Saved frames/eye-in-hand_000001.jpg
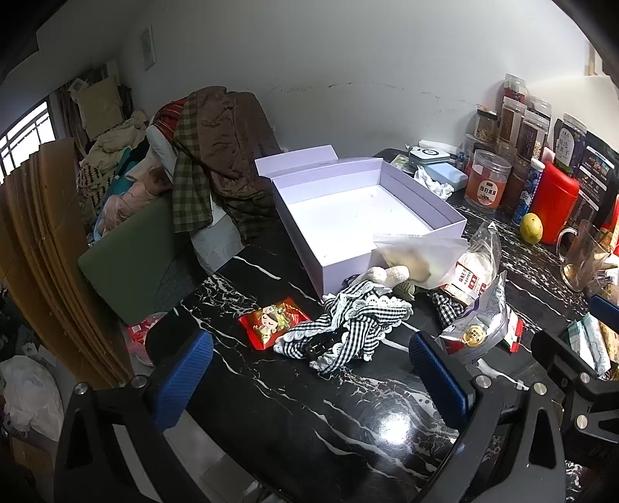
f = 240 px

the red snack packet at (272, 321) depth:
0.218 meters
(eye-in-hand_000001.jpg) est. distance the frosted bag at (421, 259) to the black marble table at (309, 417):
0.182 meters
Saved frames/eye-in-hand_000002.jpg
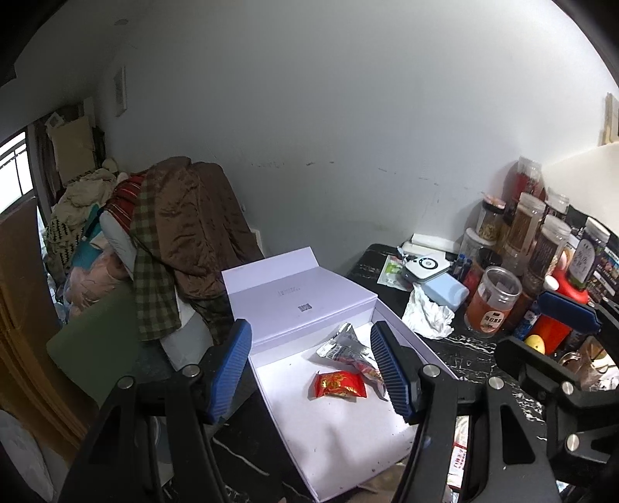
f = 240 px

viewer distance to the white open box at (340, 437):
0.235 meters
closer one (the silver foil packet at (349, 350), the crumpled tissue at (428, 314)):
the silver foil packet
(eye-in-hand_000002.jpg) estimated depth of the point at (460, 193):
0.449 meters
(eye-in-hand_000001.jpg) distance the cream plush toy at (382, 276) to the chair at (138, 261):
0.962 meters
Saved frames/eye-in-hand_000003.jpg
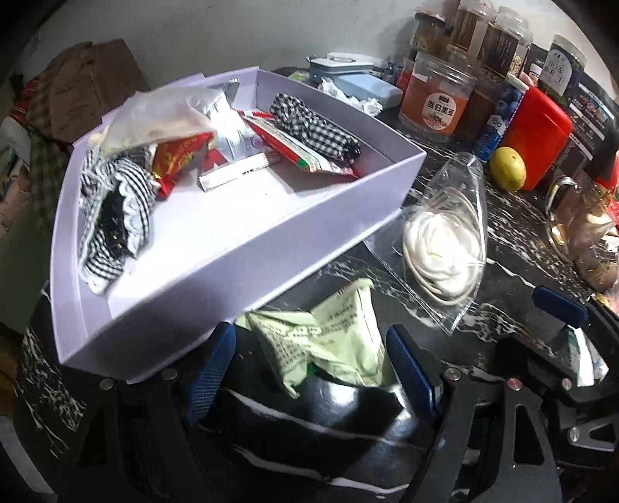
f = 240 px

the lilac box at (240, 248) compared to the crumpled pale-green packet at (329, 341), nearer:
the lilac box
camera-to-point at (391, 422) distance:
0.100 meters
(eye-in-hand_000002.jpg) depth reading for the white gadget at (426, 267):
0.434 meters
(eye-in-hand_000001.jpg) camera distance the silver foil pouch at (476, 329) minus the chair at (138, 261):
-0.631 meters
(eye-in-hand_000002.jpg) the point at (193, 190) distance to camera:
0.634 meters
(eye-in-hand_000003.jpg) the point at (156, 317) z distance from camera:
0.075 meters
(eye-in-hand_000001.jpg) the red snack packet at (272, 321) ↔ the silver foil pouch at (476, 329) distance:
0.187 meters
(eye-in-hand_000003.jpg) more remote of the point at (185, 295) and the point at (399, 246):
the point at (399, 246)
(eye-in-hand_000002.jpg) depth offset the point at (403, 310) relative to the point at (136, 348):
-0.305 meters
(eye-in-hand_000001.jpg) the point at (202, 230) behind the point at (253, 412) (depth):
0.542 meters
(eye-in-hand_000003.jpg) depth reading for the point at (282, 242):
0.096 meters
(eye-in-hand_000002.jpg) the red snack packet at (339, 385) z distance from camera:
0.268 meters
